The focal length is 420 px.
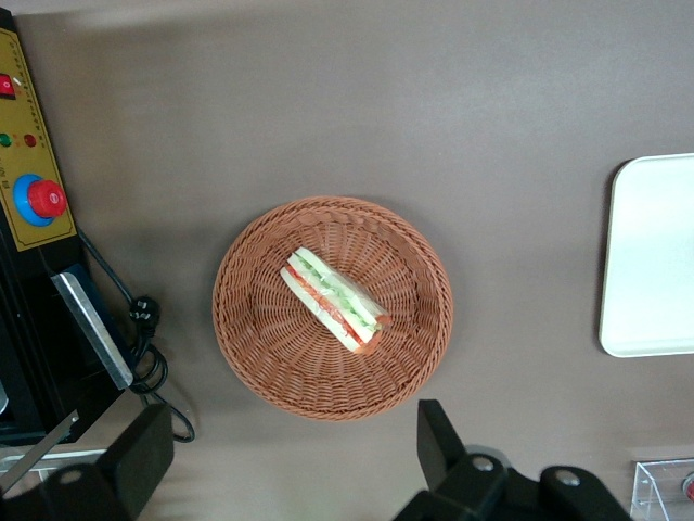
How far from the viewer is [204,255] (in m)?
0.551

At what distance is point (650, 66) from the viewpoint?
0.483m

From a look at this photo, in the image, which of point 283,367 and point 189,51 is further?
point 283,367

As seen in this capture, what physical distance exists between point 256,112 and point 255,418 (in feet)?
1.390

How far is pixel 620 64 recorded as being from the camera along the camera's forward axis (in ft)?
1.585

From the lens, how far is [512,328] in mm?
571

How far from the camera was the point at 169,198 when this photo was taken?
0.532 meters

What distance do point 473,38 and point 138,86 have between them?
1.303ft

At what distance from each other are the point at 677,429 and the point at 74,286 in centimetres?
82.3

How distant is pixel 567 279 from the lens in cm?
55.2

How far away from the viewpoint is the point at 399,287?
548 mm

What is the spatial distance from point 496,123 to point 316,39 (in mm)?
233

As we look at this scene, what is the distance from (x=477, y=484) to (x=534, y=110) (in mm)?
503

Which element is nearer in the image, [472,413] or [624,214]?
[624,214]

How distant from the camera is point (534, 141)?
0.507m

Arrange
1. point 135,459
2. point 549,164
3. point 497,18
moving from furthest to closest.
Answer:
point 549,164 → point 497,18 → point 135,459

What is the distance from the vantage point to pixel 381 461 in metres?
0.632

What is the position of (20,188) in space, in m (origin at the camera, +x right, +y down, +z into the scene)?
(-0.352, -0.083, 0.446)

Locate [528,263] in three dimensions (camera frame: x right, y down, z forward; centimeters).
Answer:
(23.3, -0.4, 54.7)

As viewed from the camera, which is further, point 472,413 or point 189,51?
point 472,413

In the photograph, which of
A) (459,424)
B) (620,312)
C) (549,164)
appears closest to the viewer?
(549,164)

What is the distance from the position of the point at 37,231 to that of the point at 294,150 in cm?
30.2

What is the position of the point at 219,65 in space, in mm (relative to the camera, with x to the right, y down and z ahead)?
(-153, -235, 491)
